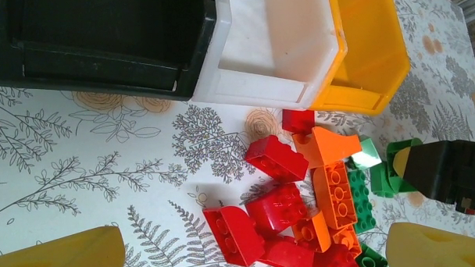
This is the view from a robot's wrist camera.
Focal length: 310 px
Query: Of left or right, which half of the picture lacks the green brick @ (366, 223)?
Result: Left.
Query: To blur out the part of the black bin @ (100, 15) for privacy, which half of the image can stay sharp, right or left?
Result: Right.
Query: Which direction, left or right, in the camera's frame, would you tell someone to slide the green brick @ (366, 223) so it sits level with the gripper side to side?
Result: Left.
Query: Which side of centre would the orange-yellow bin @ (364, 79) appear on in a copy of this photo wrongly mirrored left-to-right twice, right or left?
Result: Right.
